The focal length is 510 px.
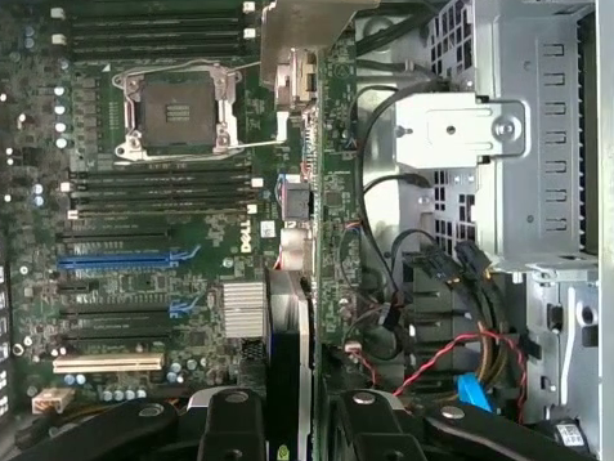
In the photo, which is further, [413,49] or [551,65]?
[413,49]

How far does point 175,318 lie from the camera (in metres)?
0.407

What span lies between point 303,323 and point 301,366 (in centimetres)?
1.1

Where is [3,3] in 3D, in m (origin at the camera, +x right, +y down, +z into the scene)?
(-0.236, -0.176, 0.365)

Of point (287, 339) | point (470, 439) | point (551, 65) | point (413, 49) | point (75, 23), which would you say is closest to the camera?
point (470, 439)

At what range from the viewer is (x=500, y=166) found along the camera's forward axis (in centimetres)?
34.0

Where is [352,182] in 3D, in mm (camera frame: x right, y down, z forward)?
(36, -39, 413)

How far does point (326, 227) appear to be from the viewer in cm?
41.3

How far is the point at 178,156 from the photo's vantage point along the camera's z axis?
1.295 feet

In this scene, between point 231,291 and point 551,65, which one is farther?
point 231,291

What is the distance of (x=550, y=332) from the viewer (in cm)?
34.3

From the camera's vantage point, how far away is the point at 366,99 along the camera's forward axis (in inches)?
16.30

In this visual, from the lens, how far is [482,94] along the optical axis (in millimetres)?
337

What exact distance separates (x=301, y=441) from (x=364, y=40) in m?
0.356

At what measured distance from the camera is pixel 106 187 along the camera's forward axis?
0.392m

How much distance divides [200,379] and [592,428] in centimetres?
27.3

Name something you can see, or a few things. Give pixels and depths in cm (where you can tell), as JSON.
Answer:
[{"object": "gpu", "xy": [326, 162]}, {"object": "motherboard", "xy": [153, 150], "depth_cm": 39.4}]

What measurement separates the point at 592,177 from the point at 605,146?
7.2 centimetres
